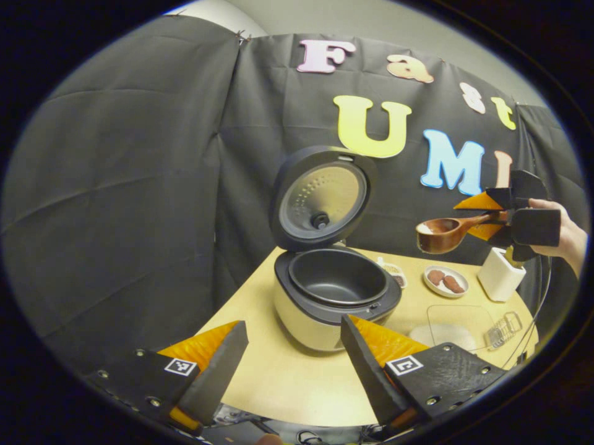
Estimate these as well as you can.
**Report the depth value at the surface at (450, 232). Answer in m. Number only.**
0.277

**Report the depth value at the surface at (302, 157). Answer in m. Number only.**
0.329

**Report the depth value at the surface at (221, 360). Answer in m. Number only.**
0.078

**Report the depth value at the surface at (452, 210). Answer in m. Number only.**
0.768

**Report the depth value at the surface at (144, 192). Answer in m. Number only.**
0.538

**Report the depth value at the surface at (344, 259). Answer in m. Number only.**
0.492

